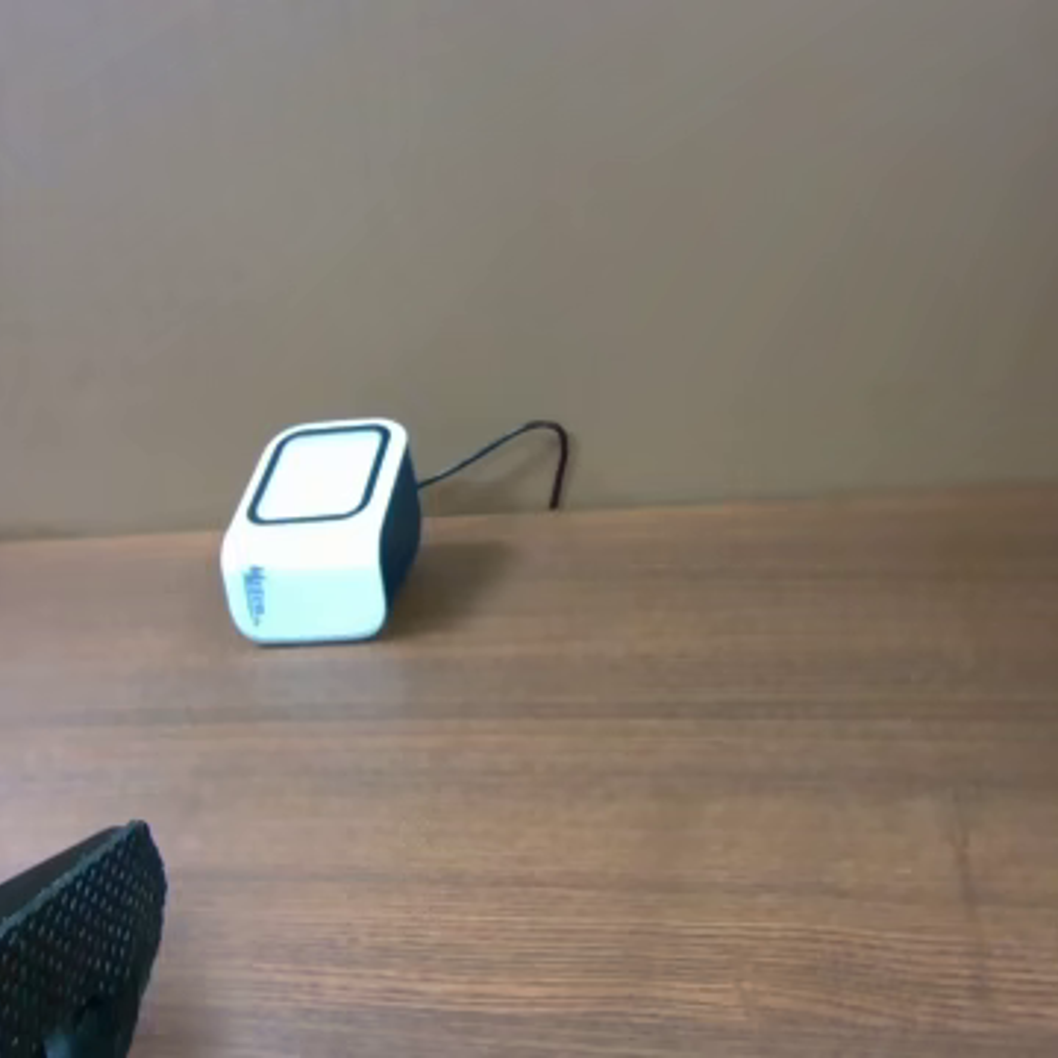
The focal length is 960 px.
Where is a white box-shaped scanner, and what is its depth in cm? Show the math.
Position in the image: (324, 524)
Edge pixels: (227, 531), (418, 531)
Size in pixels = 418 − 227 = 191 px
Physical size ≈ 10.4 cm
Depth = focal length × physical size / size in pixels = 960 × 10.4 / 191 = 52.3 cm
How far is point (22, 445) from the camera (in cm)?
67.9
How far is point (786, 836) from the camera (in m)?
0.349
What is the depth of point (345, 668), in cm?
49.0
